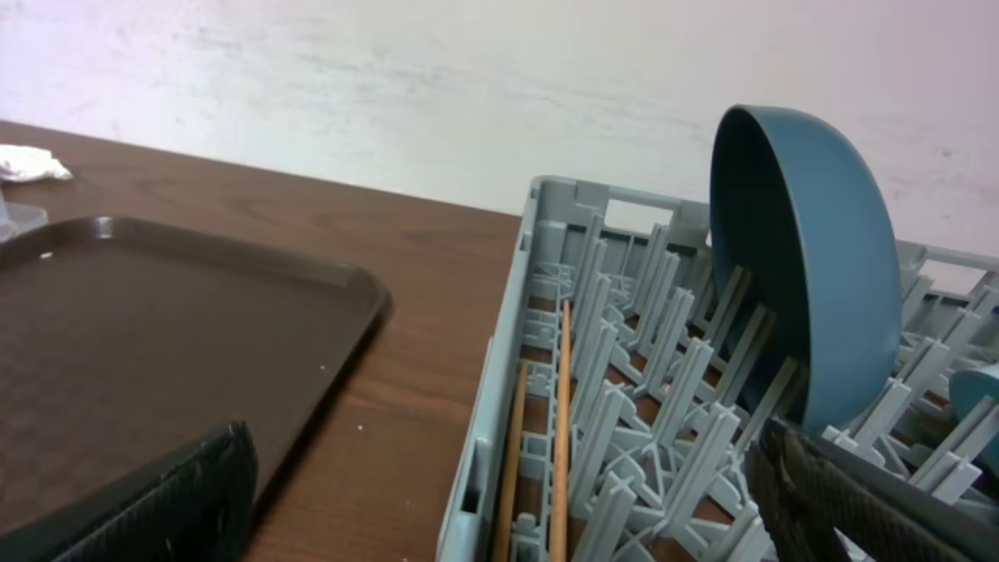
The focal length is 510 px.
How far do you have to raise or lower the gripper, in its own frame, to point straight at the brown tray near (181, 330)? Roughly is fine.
down: 11 cm
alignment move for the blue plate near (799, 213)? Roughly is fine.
right: 13 cm / up: 1 cm
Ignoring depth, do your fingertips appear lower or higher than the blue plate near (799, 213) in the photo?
lower
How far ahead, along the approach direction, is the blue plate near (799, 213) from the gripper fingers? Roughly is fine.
about 14 cm
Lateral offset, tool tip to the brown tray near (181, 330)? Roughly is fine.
left: 22 cm
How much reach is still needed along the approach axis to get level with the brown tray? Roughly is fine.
about 24 cm
